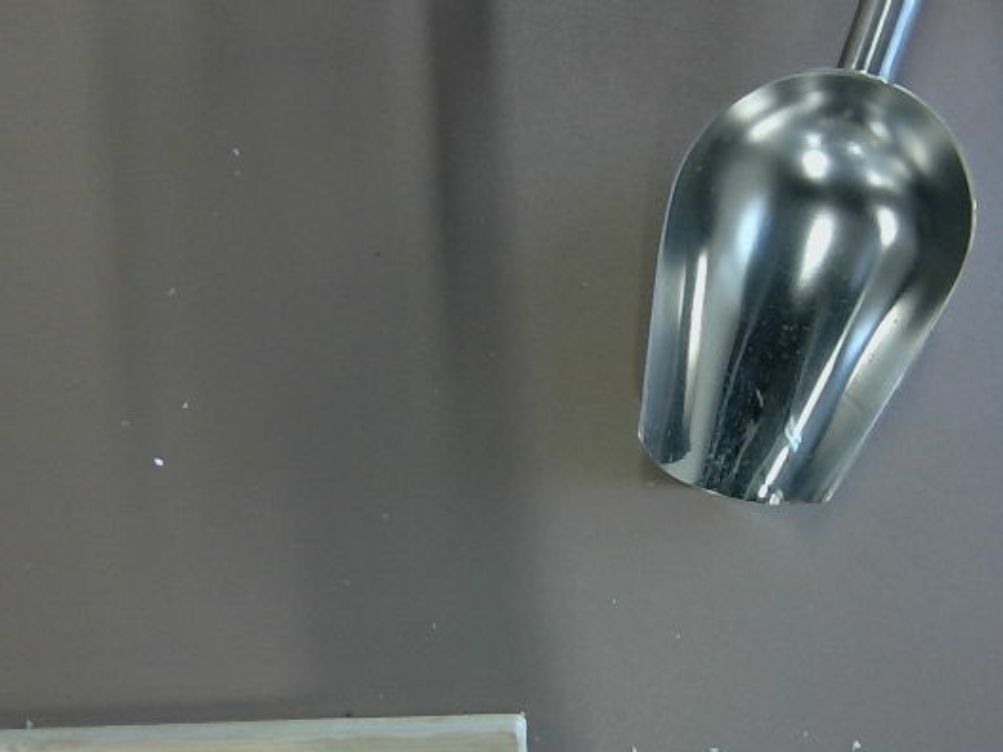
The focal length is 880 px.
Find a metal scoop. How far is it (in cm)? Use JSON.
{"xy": [802, 287], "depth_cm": 29.8}
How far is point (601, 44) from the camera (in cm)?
32.5
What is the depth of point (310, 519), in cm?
32.8
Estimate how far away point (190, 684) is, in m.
0.329
